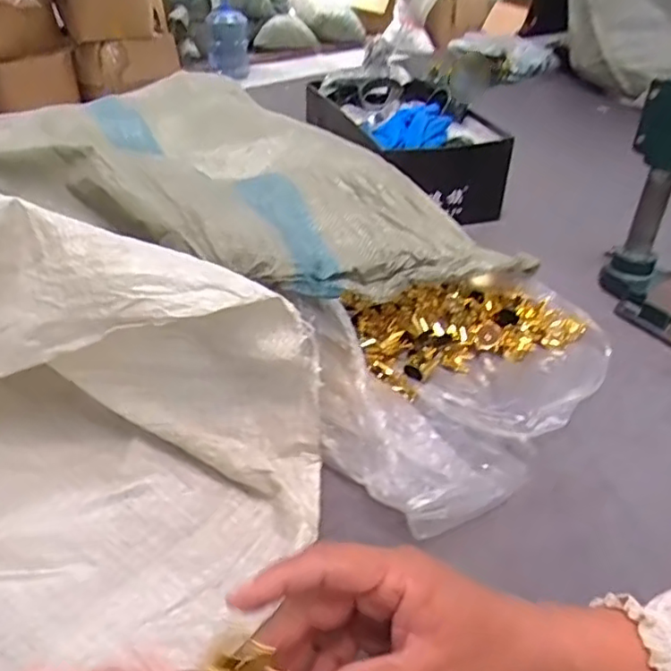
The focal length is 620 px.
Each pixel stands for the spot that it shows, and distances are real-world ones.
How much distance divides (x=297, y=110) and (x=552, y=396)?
1.041 meters

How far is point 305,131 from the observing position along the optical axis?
0.814m

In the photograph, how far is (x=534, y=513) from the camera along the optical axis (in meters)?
0.462

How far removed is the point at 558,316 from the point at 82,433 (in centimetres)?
45.4

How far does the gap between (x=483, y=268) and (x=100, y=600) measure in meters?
0.415

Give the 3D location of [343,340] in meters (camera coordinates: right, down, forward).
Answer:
(0.006, 0.004, 0.478)

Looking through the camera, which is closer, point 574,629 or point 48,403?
point 574,629

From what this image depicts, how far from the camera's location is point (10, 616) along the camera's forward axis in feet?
1.255

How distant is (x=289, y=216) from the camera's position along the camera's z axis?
1.798 ft

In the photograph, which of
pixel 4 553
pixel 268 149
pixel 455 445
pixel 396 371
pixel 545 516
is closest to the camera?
pixel 4 553

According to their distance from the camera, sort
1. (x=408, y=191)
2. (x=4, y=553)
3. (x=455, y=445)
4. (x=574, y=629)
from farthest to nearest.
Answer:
1. (x=408, y=191)
2. (x=455, y=445)
3. (x=4, y=553)
4. (x=574, y=629)

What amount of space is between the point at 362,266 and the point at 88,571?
12.38 inches

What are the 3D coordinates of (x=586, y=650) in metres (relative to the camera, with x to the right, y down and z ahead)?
(0.111, 0.140, 0.274)

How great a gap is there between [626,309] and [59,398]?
0.578 metres

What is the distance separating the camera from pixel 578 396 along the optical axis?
54.5 centimetres

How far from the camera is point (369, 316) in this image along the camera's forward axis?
630 mm

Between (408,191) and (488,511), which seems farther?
(408,191)

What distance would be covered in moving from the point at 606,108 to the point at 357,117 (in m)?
0.644

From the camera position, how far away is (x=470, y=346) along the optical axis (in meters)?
0.606

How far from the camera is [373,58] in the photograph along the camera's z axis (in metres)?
1.039

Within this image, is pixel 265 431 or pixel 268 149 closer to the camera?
pixel 265 431

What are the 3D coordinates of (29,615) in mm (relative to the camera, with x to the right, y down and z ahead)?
(-191, 174, 384)

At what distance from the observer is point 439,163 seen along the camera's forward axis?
78.7 centimetres
